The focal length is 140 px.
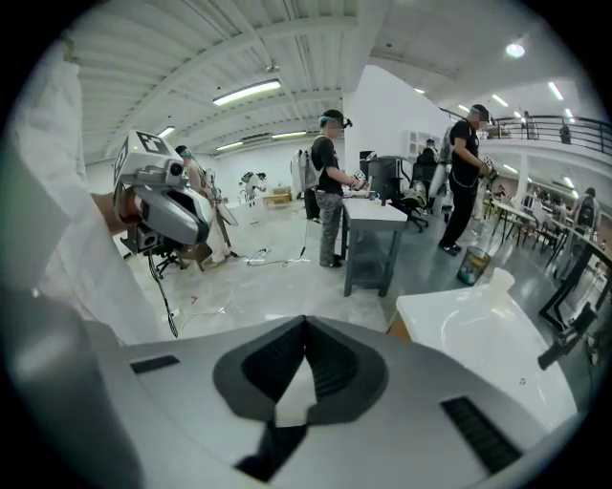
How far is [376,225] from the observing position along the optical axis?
3.007 ft

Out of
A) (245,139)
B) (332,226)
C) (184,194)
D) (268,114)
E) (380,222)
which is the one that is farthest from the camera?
(245,139)

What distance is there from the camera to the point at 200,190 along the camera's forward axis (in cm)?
140.6

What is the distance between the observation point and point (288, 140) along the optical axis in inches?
187.40

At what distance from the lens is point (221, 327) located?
1020mm

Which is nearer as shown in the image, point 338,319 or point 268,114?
point 338,319

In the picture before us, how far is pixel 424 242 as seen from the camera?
4.918 ft

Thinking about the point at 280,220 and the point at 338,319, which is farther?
the point at 280,220

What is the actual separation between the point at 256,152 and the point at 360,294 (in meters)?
6.08

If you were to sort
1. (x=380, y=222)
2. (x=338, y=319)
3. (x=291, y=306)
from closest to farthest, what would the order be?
(x=380, y=222)
(x=338, y=319)
(x=291, y=306)

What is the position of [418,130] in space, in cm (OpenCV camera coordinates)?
(273.3, -282.5, 247.8)

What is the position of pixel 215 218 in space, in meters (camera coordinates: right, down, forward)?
(-1.292, -0.364, 1.804)

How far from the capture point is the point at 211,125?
2.94 m

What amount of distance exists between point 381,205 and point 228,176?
246.47 inches

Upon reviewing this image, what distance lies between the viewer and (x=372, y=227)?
926mm

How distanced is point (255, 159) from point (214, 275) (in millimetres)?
5201

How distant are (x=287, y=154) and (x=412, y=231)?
5.18 m

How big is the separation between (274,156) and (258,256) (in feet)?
15.62

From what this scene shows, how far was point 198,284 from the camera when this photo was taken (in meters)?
1.51

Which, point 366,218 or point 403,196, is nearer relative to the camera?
point 366,218

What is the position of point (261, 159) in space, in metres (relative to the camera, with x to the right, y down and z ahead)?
(-1.844, -3.353, 5.113)

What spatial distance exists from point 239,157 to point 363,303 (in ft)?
21.25

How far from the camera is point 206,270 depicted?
1.76 metres
